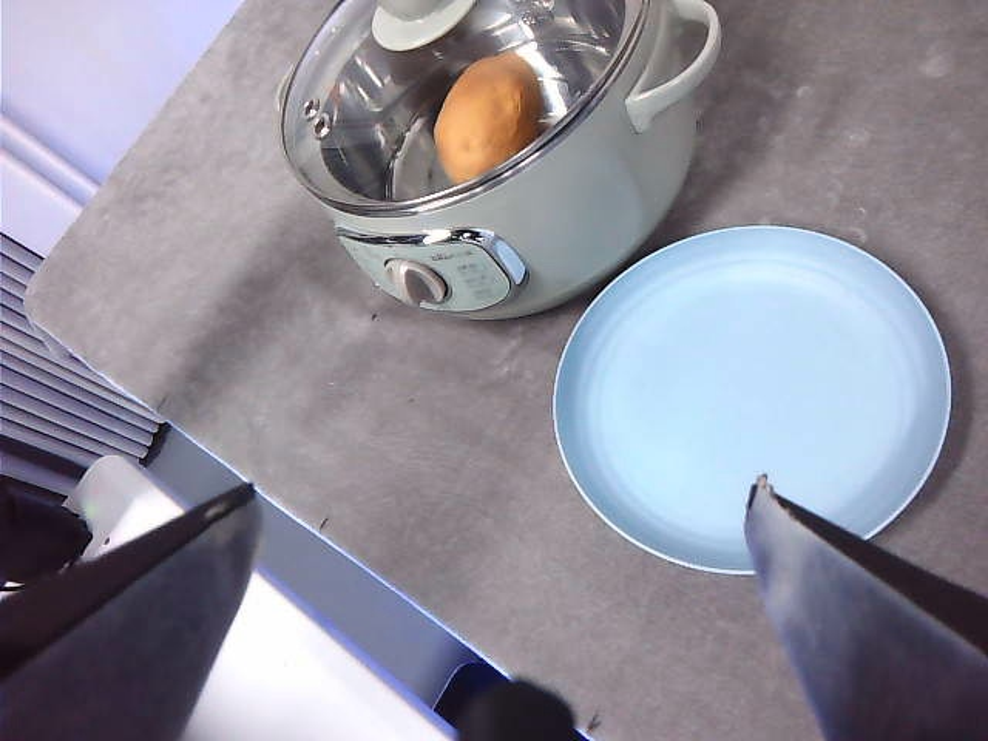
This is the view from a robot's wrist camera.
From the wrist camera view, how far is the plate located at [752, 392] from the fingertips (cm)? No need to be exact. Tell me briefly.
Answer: The plate located at [752, 392] sits 28cm from the gripper's fingertips.
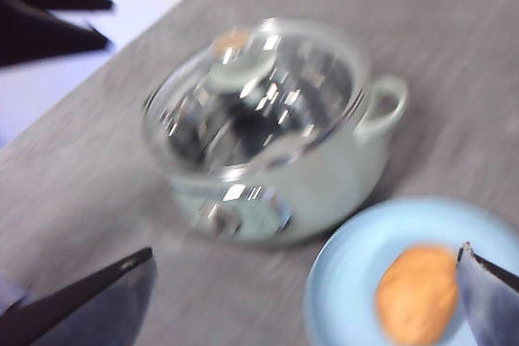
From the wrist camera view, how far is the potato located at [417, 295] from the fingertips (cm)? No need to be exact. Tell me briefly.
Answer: The potato located at [417, 295] sits 23cm from the gripper's fingertips.
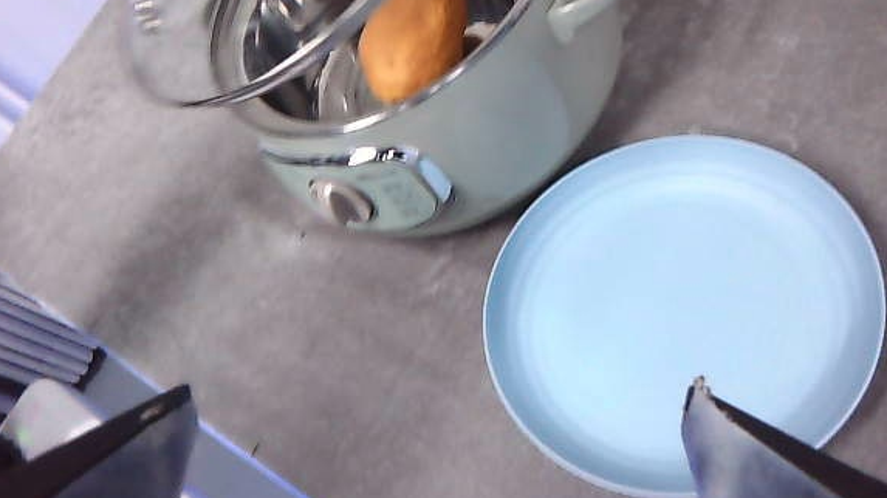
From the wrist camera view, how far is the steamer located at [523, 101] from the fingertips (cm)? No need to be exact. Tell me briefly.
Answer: The steamer located at [523, 101] sits 27cm from the gripper's fingertips.
